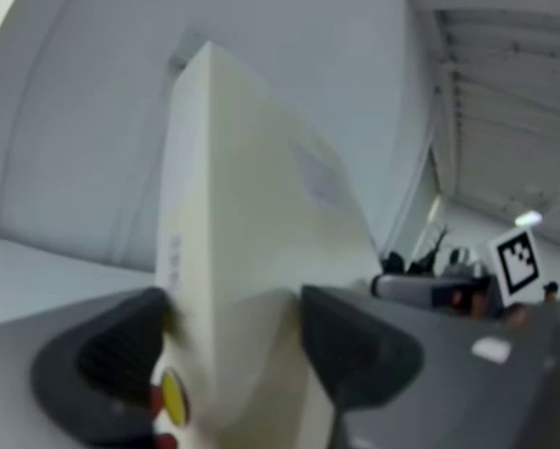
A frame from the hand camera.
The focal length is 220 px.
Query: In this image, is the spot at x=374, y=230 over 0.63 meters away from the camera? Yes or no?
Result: yes
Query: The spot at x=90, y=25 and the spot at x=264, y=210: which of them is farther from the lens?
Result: the spot at x=90, y=25
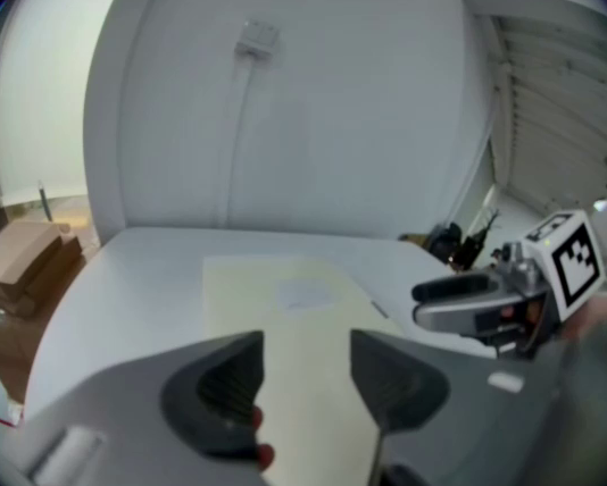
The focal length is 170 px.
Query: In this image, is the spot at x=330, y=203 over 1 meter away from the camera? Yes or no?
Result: no
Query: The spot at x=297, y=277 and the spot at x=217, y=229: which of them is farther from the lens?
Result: the spot at x=217, y=229
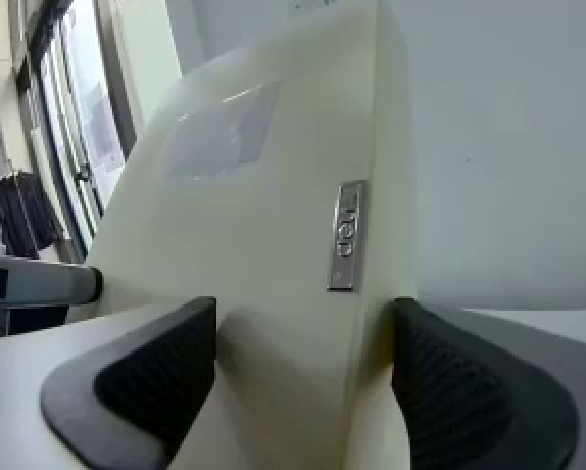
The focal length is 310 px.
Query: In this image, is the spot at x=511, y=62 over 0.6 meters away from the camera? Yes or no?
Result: no
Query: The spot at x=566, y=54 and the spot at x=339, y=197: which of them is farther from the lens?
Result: the spot at x=566, y=54
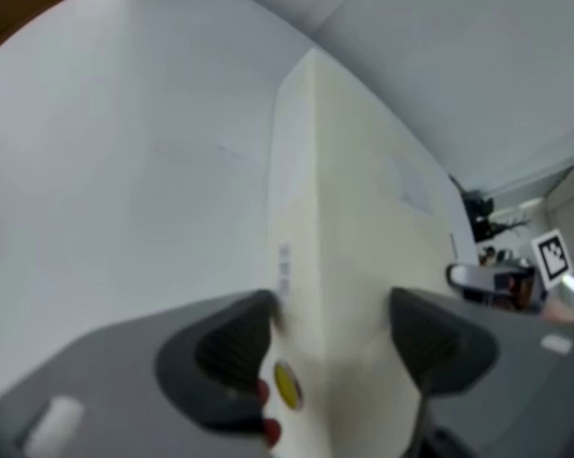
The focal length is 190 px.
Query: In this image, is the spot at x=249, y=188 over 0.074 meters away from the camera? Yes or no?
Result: yes
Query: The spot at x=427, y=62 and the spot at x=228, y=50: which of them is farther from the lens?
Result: the spot at x=427, y=62
